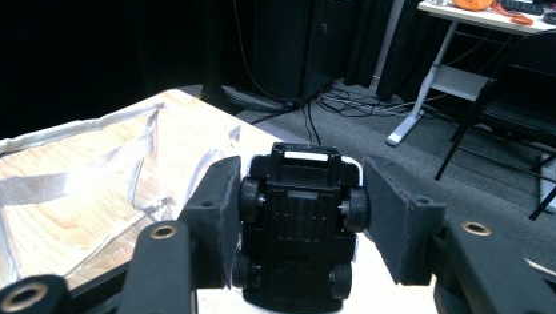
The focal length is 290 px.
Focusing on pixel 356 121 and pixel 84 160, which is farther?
pixel 356 121

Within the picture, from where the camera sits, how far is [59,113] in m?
1.275

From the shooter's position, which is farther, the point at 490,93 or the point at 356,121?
the point at 356,121

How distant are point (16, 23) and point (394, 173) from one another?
1418mm

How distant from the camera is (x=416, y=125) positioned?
1766 millimetres

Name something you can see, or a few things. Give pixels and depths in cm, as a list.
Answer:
- small black toy car (299, 230): 9.4 cm

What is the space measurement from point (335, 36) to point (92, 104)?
1.323 metres

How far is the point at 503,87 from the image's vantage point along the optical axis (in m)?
1.227

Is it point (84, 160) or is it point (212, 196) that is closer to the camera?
point (212, 196)

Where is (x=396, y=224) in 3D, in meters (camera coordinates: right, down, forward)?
(0.031, 0.018, 0.075)

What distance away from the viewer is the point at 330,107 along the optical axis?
6.120 ft

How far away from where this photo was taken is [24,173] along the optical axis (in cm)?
44.8

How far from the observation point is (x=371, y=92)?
2.031 metres

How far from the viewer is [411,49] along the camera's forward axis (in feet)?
5.734

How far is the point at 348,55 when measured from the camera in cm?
196.5

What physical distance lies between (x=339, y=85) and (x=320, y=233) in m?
2.101

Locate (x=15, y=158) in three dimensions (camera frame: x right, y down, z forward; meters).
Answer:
(-0.427, 0.003, 0.469)

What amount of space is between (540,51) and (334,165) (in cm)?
129.0
